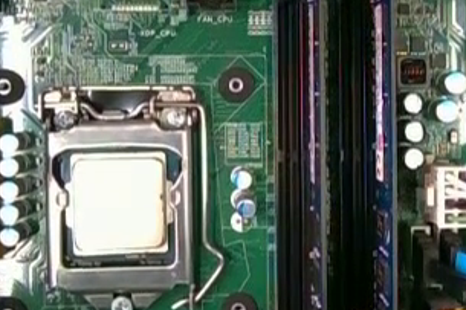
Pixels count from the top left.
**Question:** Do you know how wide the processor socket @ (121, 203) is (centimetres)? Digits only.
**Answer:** 3.1

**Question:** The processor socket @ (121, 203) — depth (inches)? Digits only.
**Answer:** 7.6

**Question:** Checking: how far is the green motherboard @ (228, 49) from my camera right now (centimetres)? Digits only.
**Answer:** 20.2

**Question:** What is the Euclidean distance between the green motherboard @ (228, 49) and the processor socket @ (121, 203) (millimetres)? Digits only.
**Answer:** 61

